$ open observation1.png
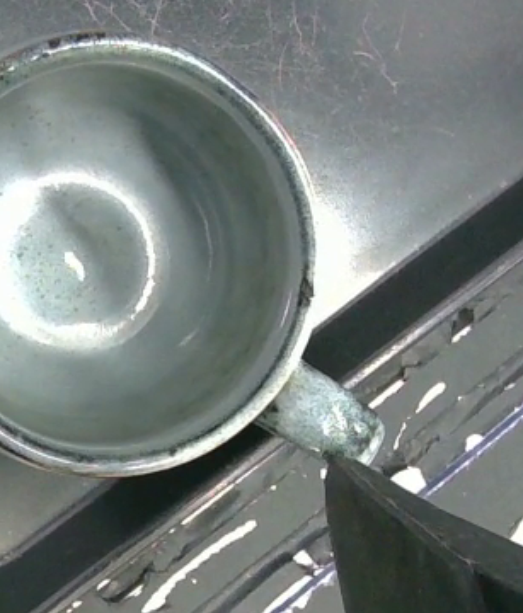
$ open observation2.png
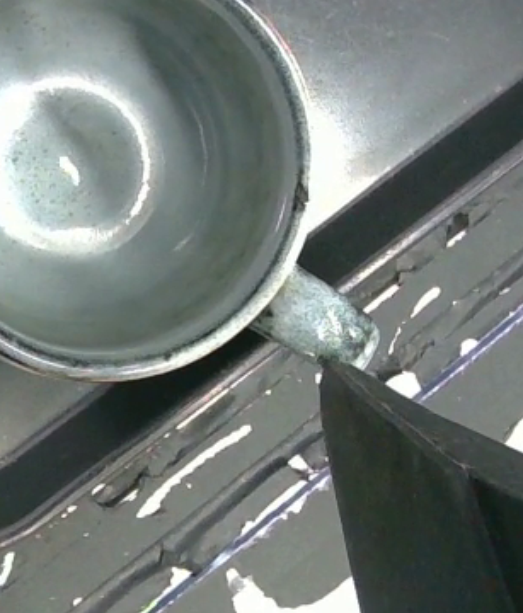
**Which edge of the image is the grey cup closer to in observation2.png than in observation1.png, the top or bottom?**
top

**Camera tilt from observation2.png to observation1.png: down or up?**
up

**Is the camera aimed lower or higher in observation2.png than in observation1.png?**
lower

